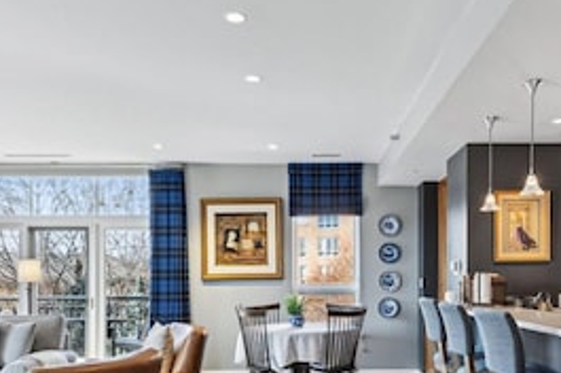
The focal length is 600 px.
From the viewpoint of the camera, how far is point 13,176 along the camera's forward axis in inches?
295

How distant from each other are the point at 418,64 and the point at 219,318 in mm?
4224

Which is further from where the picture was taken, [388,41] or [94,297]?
[94,297]

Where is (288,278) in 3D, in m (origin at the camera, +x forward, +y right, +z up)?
(7.04, 0.11, -1.12)

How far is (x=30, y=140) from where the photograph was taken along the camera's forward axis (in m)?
6.18

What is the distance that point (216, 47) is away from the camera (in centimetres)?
373

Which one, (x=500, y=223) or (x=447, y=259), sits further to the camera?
(x=447, y=259)

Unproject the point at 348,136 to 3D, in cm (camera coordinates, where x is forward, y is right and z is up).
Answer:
(587, 67, 45)

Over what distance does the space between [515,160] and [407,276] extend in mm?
2542

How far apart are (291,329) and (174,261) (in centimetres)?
221

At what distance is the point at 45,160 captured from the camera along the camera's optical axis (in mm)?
7104

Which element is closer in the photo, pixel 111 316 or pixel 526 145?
pixel 526 145

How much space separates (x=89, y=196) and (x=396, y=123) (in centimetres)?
398

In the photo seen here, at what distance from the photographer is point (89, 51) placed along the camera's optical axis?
3.86 m

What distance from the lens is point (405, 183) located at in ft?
22.4

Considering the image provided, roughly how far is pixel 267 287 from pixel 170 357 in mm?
3006

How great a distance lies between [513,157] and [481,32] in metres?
2.26

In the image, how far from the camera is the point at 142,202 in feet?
24.4

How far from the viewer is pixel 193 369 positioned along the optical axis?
13.0 feet

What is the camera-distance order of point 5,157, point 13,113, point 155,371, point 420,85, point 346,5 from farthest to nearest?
point 5,157
point 13,113
point 420,85
point 346,5
point 155,371

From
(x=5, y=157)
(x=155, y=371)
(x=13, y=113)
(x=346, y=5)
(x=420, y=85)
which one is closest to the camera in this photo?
(x=155, y=371)

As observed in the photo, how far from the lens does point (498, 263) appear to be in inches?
184

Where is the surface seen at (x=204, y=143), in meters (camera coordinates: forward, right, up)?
(6.21, -0.74, 0.39)
